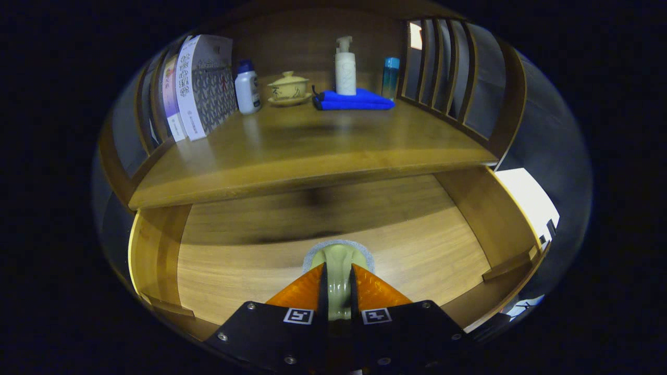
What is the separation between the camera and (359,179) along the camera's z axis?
13.4 cm

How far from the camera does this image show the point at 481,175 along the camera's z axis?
0.188 meters

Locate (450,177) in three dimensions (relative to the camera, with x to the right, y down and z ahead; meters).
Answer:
(0.206, -0.036, 0.262)

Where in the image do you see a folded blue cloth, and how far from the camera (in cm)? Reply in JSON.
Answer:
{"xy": [353, 100], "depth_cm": 25.0}

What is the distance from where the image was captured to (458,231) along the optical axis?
21.7cm

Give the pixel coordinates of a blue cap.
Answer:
[245, 66]

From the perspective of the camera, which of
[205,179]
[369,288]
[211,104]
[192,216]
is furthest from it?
[192,216]

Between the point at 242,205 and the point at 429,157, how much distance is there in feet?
0.890

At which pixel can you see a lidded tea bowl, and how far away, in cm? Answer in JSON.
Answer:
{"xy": [287, 87], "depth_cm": 23.5}

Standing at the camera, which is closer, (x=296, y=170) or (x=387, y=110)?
(x=296, y=170)

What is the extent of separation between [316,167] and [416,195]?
20.8 cm

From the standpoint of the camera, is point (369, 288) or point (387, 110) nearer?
point (369, 288)

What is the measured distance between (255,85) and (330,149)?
24.8cm

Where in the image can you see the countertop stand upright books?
[195, 86]

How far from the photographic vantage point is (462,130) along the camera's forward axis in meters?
0.231

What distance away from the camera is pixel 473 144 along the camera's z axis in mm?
200

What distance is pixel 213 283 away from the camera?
149mm

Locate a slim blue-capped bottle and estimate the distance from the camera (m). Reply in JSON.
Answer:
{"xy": [389, 78], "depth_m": 0.274}

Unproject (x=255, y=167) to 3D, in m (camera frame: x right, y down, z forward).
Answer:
(-0.070, -0.026, 0.132)

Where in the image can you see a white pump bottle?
[345,65]

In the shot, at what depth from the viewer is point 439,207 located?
0.828 feet

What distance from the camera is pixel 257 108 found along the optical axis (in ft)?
0.855

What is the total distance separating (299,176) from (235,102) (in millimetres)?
346
